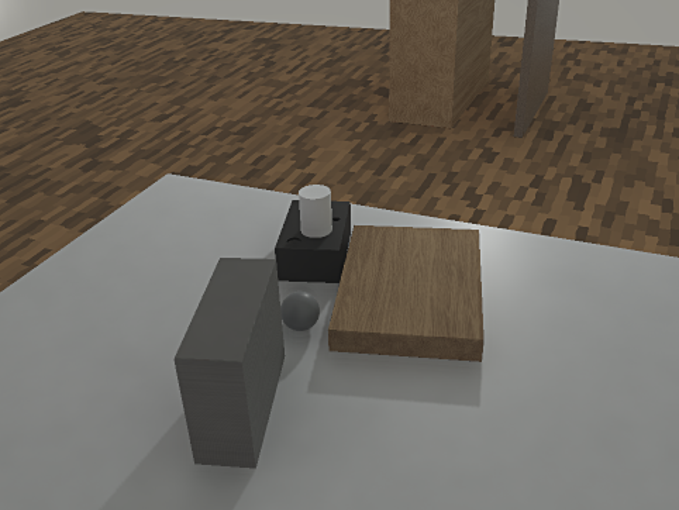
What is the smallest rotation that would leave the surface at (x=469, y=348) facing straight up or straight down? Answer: 90°
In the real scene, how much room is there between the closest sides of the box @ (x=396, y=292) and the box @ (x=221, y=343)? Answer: 5.0 centimeters
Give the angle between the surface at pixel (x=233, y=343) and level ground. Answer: 0°
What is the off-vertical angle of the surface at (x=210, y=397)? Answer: 0°
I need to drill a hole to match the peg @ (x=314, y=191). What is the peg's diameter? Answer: 4.2 centimeters
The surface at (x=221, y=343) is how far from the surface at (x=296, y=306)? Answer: 20.8 centimeters
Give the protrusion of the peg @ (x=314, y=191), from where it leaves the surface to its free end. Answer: 5.7 centimeters
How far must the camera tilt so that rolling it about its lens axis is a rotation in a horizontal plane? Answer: 59°
